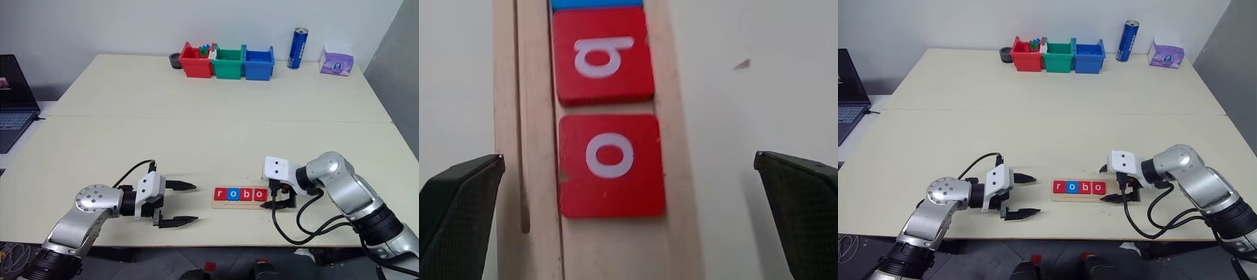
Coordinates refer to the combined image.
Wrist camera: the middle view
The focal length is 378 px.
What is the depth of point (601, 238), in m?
0.12
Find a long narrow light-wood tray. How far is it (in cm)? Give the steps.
Location: (536, 218)
Endpoints: (495, 125), (684, 119)
Span in pixels = √((684 - 495)² + (125 - 119)²) = 189 px
Actual span ≈ 6.4 cm
Distance from the camera = focal length × actual span / span in pixels = 378 × 6.4 / 189 = 12.8 cm
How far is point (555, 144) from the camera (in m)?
0.13
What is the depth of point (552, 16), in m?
0.13
